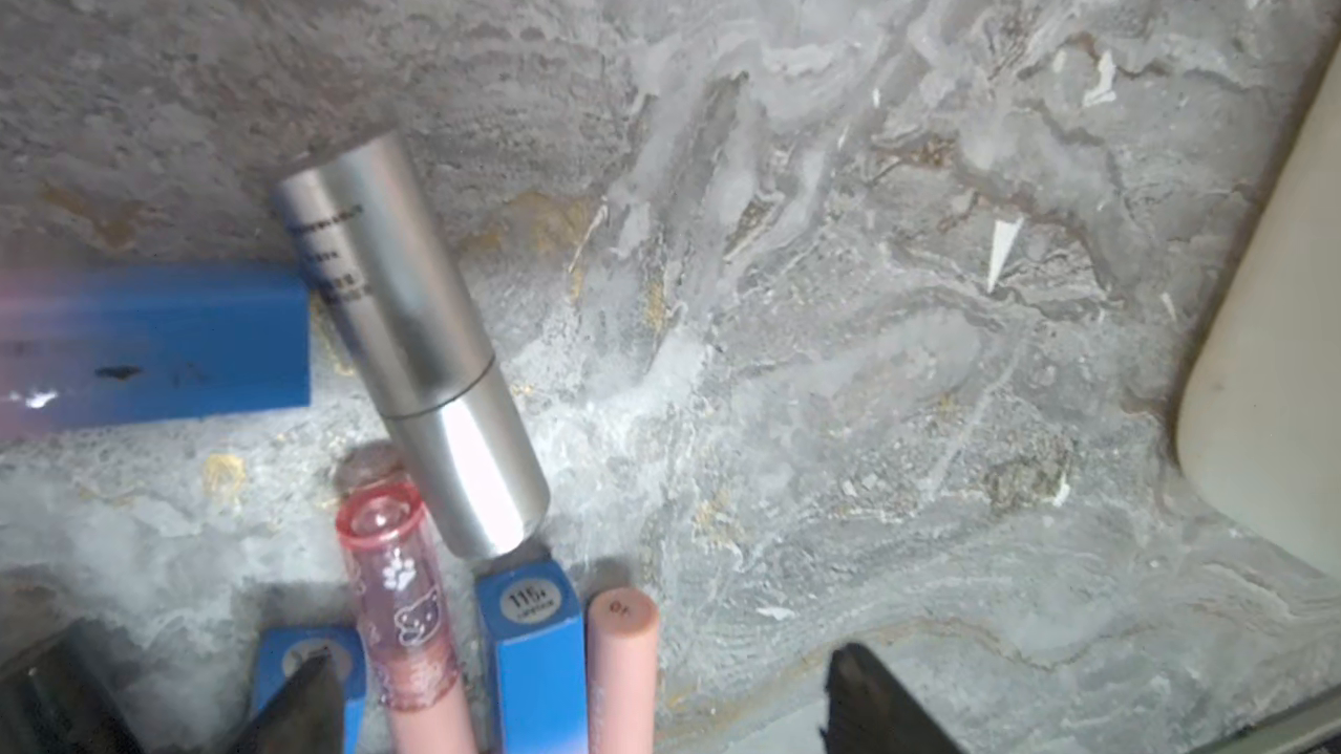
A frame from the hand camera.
- In image pixels, stepping by dx = x of the silver lipstick near x=404, y=334 minus x of the pink-blue lipstick near x=12, y=360 moves you which way, right or left?
A) left
B) right
- B) right
- Reading the photo right to left like a line of Arabic text, do you come to the silver lipstick near x=404, y=334 after or before the photo's centre?
A) before
B) after
- B) after
